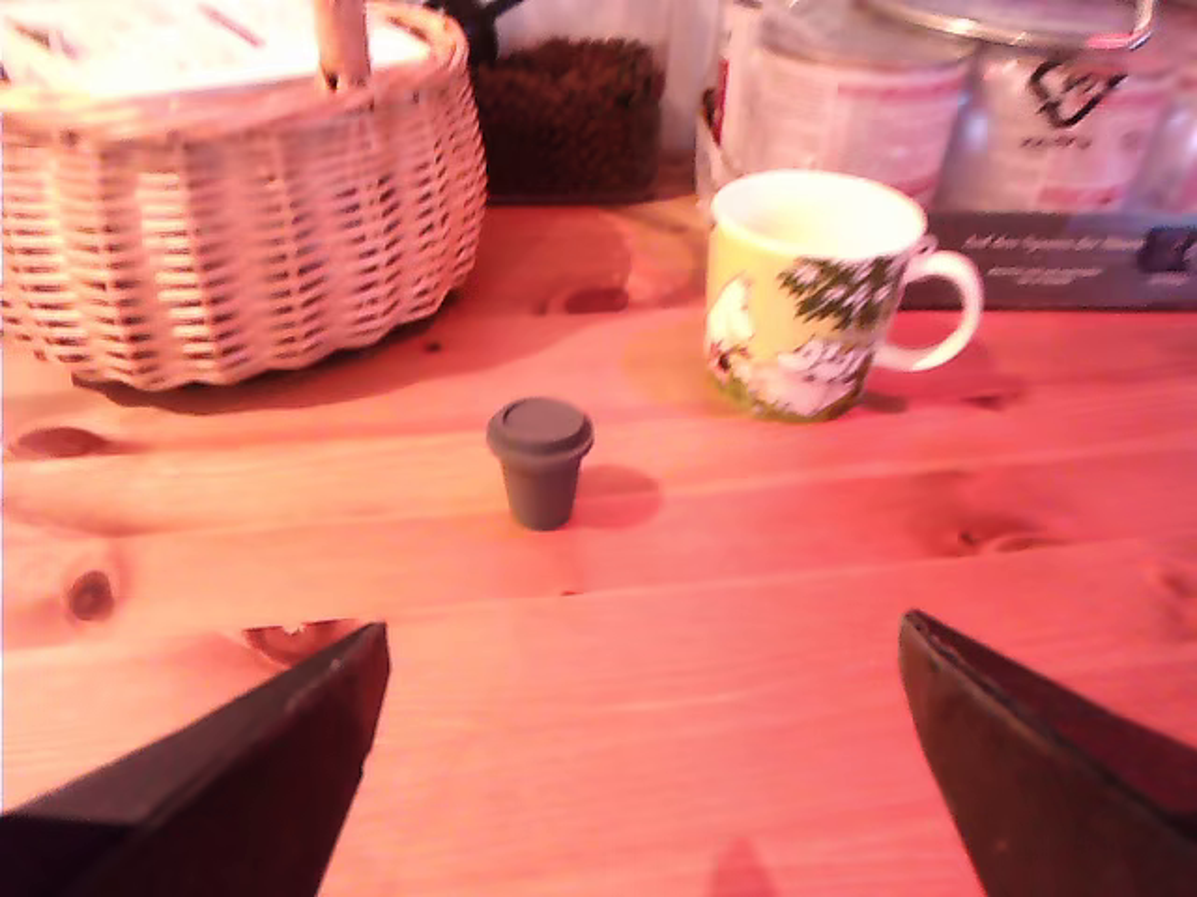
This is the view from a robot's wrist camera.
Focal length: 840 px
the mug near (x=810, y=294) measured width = 4 in.
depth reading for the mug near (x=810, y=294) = 12 in.
